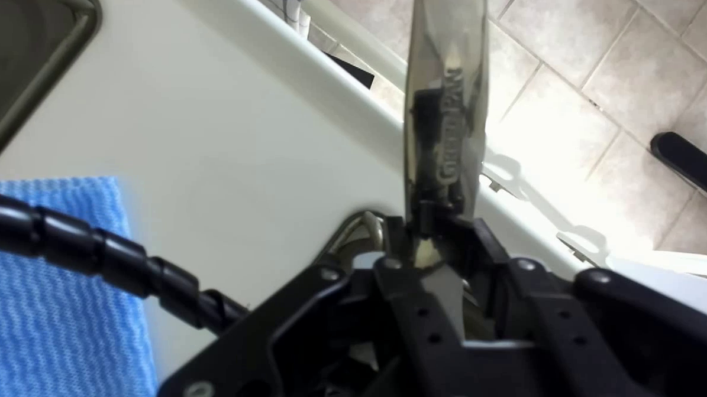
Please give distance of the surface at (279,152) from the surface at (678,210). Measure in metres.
1.469

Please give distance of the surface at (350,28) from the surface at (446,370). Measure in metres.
0.353

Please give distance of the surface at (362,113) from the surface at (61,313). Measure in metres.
0.196

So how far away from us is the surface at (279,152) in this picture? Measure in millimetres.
247

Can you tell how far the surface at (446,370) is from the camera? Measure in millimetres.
76

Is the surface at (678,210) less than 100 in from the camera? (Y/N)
Y

